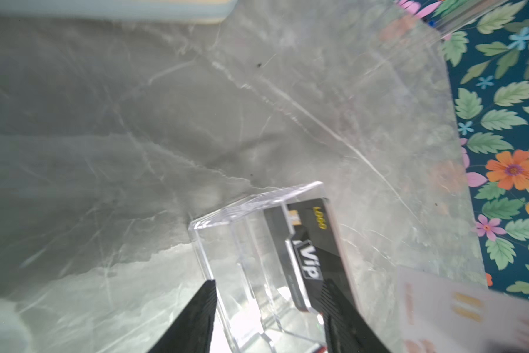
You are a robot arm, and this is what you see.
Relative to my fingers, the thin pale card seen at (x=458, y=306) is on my right.
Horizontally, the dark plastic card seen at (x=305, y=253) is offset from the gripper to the right.
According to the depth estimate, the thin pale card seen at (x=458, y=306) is three inches from the camera.
